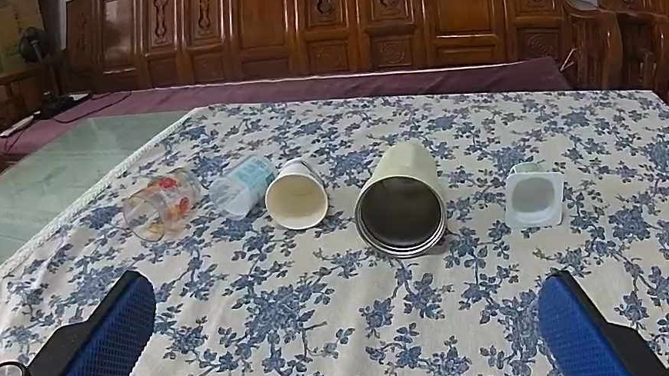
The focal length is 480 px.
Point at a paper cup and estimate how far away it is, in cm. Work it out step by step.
Position in the image: (295, 197)
Edge pixels: (273, 180), (324, 215)
Size in pixels = sqrt((324 - 273)^2 + (215 - 180)^2) = 62 px
Physical size: about 7.4 cm
Depth = focal length * physical size / size in pixels = 480 * 7.4 / 62 = 57.3 cm
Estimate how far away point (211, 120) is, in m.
0.966
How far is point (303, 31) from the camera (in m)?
1.636
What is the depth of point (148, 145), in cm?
87.8
